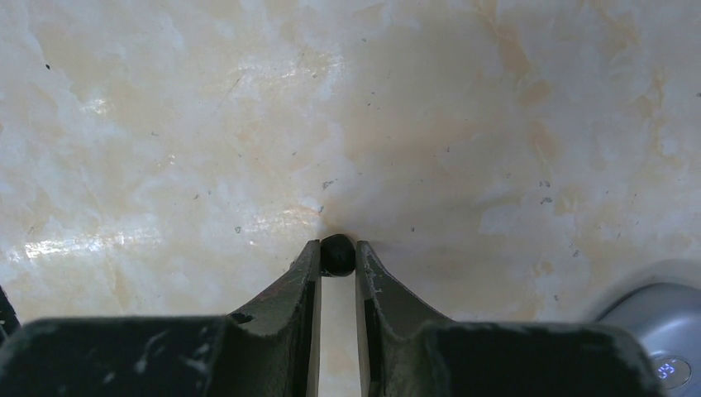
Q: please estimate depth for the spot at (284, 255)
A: 161 millimetres
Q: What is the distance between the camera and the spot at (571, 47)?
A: 124 millimetres
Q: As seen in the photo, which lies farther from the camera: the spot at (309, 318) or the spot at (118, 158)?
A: The spot at (118, 158)
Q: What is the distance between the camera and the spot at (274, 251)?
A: 161 millimetres
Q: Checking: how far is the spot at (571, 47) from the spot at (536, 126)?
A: 29 millimetres
